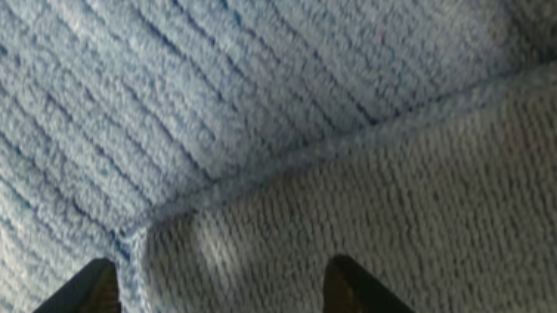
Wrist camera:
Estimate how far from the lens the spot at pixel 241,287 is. Approx. 12.0 cm
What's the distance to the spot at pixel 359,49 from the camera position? Approx. 11.0 cm
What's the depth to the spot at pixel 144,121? Approx. 11.0 cm
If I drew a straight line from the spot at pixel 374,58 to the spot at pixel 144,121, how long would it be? Approx. 5.5 cm
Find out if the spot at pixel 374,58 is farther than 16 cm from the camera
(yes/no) No
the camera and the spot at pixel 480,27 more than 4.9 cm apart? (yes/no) Yes
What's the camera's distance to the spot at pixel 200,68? Approx. 10.8 cm
